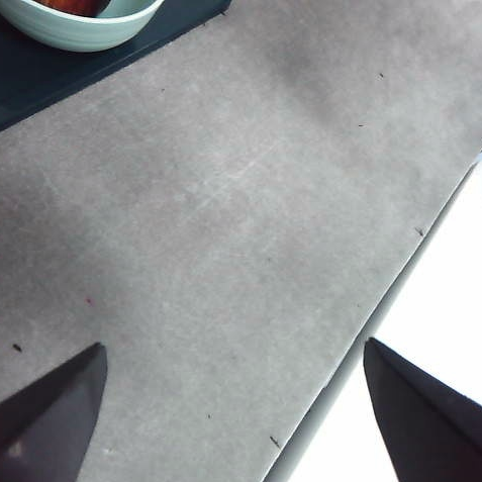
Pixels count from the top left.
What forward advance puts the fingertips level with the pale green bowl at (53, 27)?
about 0.178 meters
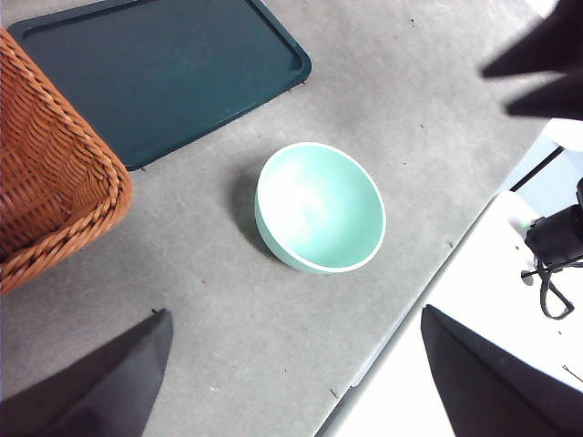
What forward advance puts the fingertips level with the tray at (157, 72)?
about 0.317 meters
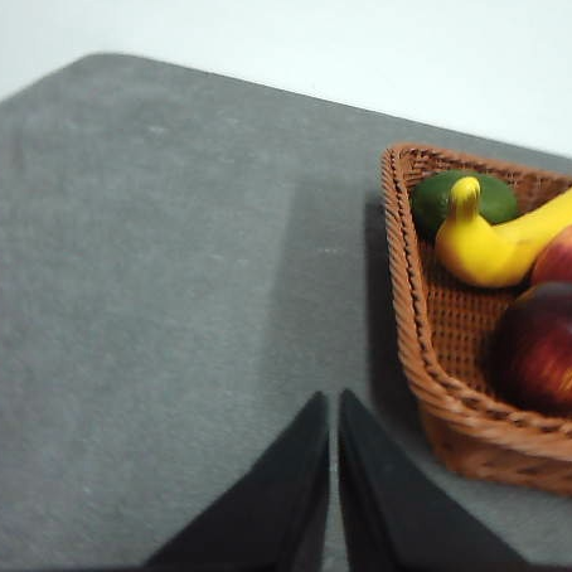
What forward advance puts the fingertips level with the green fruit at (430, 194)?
about 0.297 meters
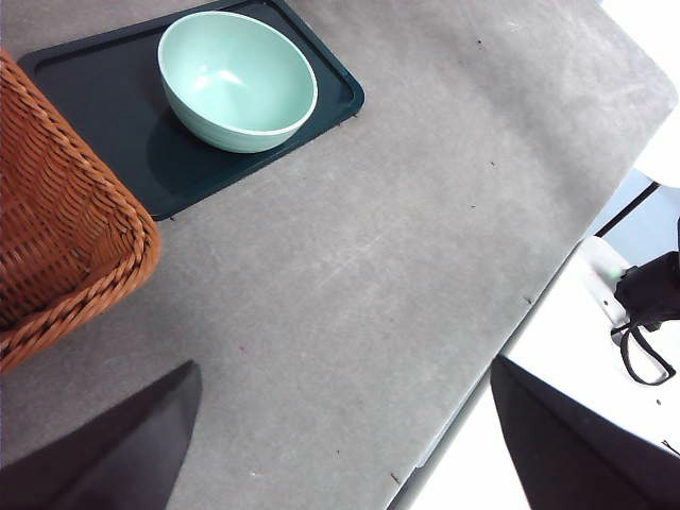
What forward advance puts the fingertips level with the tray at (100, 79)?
about 0.306 meters
